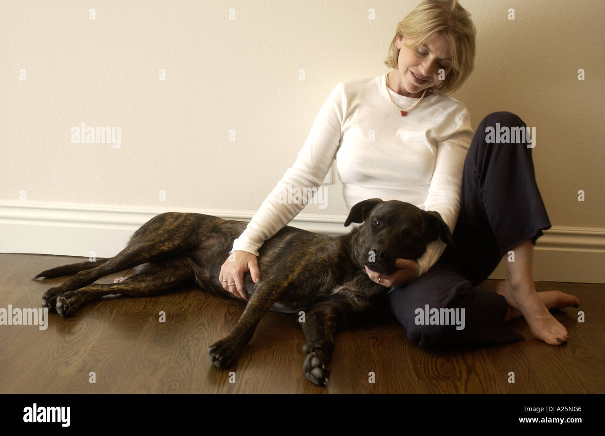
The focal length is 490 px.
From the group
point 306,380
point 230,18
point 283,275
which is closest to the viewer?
point 306,380

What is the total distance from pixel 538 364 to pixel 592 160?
61.3 inches

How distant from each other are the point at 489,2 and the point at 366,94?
0.97 metres

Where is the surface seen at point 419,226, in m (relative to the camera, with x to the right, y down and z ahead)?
(0.53, 0.04, 2.22)

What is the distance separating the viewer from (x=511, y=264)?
2.27 meters

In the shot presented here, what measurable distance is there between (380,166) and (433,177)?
0.92ft

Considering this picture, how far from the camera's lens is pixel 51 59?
10.1 feet

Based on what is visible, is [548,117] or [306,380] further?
[548,117]

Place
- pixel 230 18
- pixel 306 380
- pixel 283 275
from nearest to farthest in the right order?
pixel 306 380 → pixel 283 275 → pixel 230 18

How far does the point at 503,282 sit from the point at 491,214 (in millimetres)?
684

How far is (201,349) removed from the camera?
6.90ft

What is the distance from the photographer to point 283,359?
206 cm

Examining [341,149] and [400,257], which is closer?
[400,257]

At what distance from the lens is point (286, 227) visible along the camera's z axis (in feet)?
8.90

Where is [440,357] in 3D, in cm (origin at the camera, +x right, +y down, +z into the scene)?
(60, 61, 212)

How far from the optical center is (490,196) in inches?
87.2

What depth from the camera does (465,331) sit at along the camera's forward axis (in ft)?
7.02

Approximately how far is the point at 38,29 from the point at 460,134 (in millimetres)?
2642

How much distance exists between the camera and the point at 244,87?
3.04 meters

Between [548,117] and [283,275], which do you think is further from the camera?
[548,117]

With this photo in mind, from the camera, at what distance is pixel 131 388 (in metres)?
1.79

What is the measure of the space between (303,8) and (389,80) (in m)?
0.73
